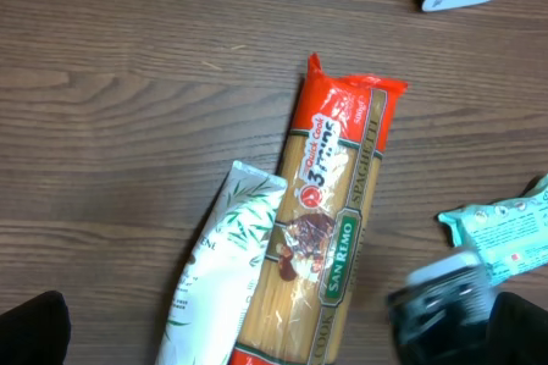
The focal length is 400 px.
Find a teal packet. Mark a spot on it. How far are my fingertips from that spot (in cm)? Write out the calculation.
Where the fingertips would meet: pixel (268, 315), depth: about 9.5 cm
Teal packet: pixel (516, 230), depth: about 35.1 cm
Ahead = object depth - fingertip depth = 35.1 - 9.5 = 25.6 cm
Right of the fingertips: about 21.9 cm
Down from the fingertips: about 1.6 cm
Distance = sqrt(ahead^2 + right^2 + down^2) = sqrt(25.6^2 + 21.9^2 + 1.6^2) = 33.7 cm
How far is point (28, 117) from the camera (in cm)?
32.1
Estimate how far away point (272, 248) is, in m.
0.318
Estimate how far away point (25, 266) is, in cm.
31.5
